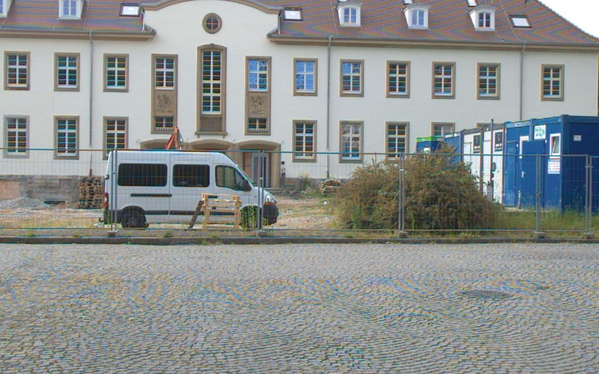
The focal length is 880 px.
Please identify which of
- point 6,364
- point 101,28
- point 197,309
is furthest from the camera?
point 101,28

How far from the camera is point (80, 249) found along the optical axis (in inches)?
678

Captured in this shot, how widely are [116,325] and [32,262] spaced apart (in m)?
6.24

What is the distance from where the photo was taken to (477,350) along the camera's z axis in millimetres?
7742

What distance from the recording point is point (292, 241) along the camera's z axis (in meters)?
20.1

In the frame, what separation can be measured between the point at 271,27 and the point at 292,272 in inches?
1710

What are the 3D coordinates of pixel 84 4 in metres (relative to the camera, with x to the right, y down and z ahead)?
(-13.69, -11.10, 56.37)

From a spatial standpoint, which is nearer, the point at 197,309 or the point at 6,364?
the point at 6,364

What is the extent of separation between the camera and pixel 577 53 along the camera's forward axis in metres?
57.3

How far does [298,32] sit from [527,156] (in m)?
30.3

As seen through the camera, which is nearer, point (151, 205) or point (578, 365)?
point (578, 365)

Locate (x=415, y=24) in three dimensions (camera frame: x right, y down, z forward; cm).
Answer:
(753, -1008, 5731)

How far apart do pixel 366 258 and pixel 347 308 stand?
563cm

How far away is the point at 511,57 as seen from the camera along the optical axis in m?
56.9

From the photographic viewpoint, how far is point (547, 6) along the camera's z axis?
6010 cm

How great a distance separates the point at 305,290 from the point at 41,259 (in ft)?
18.4

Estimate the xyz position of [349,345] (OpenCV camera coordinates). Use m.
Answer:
(0.45, 1.36, 7.93)

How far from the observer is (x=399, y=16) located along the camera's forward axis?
2280 inches

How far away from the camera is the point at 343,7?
56835 millimetres

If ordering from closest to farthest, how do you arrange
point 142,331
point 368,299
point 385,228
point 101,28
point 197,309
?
point 142,331 → point 197,309 → point 368,299 → point 385,228 → point 101,28

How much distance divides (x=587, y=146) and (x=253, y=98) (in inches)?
1269

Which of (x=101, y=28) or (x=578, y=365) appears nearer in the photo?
(x=578, y=365)

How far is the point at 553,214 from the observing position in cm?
2483
